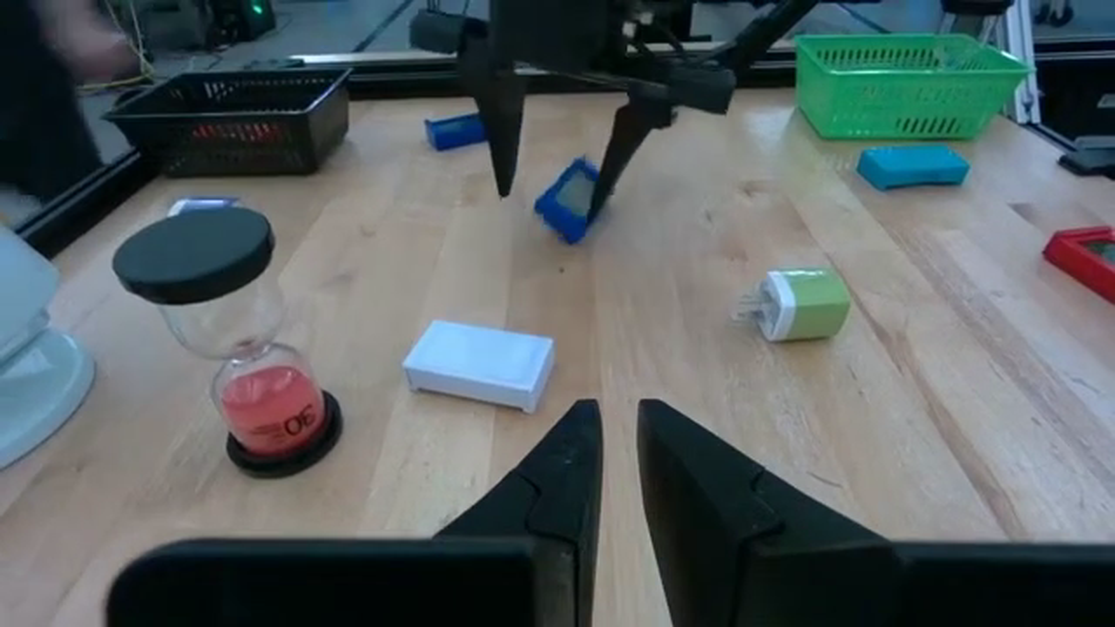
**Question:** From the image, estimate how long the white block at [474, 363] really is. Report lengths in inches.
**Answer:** about 2.5 inches

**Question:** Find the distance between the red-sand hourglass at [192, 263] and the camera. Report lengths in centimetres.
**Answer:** about 17.0 centimetres

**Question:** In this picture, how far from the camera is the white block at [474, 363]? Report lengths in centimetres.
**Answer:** about 24.9 centimetres

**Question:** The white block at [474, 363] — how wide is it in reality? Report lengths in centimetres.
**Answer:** about 3.3 centimetres

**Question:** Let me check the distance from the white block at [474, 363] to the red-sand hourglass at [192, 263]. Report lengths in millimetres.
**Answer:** about 114 millimetres

